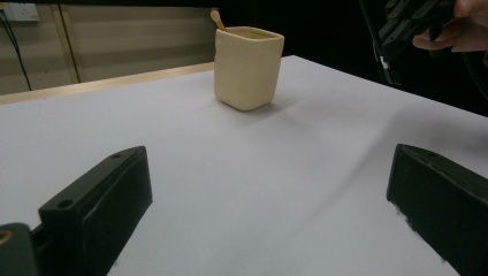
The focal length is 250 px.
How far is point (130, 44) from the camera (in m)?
1.445
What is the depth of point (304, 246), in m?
0.201
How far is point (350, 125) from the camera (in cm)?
38.9
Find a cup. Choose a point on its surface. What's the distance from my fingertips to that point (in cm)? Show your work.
Where the fingertips would meet: pixel (267, 152), depth ≈ 11.2 cm
Cup: pixel (248, 45), depth ≈ 32.9 cm
Ahead = object depth − fingertip depth = 32.9 − 11.2 = 21.7 cm
Right of the fingertips ≈ -0.4 cm
Down from the fingertips ≈ -12.9 cm
Total distance = √(ahead² + right² + down²) = √(21.7² + (-0.4)² + (-12.9)²) = 25.2 cm
